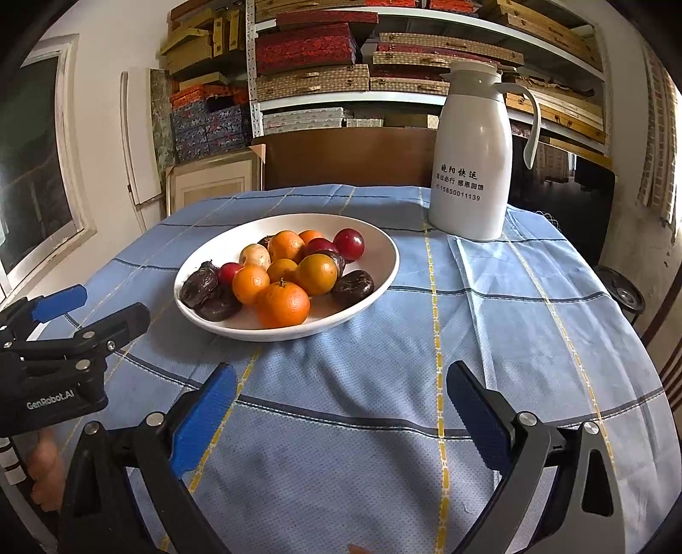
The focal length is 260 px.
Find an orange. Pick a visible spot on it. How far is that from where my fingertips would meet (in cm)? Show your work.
Where the fingertips would meet: pixel (345, 362), depth ~ 12.9 cm
Orange: pixel (282, 304), depth ~ 20.4 cm
Forward = object depth - fingertip depth = 20.4 - 12.9 = 7.5 cm
Right of the fingertips ~ -4.9 cm
Down from the fingertips ~ -2.5 cm
Total distance = sqrt(forward**2 + right**2 + down**2) = sqrt(7.5**2 + (-4.9)**2 + (-2.5)**2) = 9.3 cm
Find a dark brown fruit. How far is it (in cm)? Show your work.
Pixel: (354, 287)
Edge pixels: (333, 298), (371, 277)
Span in pixels = sqrt((371 - 333)**2 + (298 - 277)**2) = 43 px
Real span ~ 3.9 cm
Distance from the camera = focal length * real span / span in pixels = 260 * 3.9 / 43 = 23.6 cm
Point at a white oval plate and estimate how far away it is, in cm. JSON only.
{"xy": [380, 260], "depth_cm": 29.7}
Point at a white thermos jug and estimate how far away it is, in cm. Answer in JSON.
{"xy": [472, 156], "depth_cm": 31.7}
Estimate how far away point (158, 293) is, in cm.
29.9
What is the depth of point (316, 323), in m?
0.193
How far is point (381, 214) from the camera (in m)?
0.473
